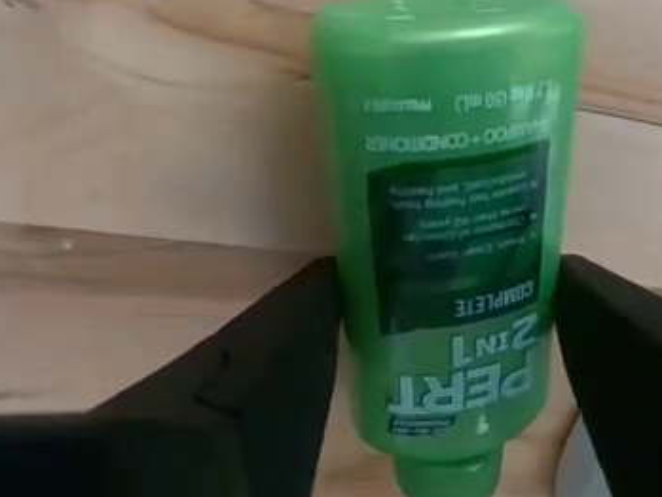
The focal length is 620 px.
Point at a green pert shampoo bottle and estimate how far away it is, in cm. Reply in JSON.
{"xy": [446, 61], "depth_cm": 7.7}
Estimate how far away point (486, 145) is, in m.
0.082
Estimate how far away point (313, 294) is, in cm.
8.8
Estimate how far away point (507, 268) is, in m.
0.091
